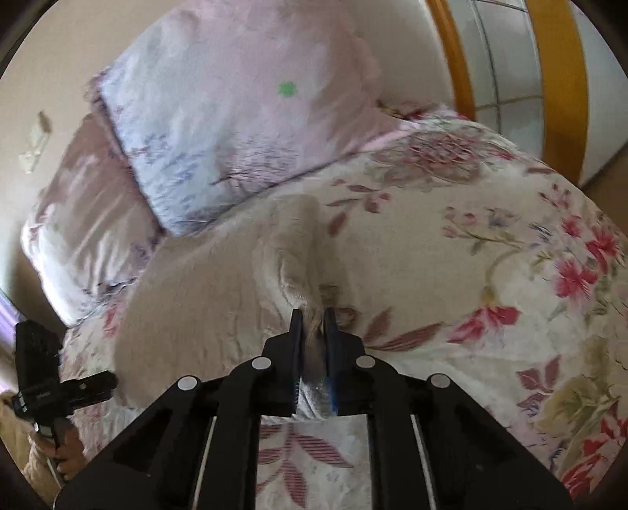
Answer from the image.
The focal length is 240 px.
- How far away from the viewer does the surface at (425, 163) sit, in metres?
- 0.263m
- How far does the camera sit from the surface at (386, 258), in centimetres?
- 19.3cm
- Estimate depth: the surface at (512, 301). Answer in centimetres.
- 12.3cm
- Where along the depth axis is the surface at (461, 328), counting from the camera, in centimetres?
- 13.1cm
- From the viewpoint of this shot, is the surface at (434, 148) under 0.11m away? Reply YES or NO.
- NO
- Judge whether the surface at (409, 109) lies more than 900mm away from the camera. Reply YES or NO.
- NO
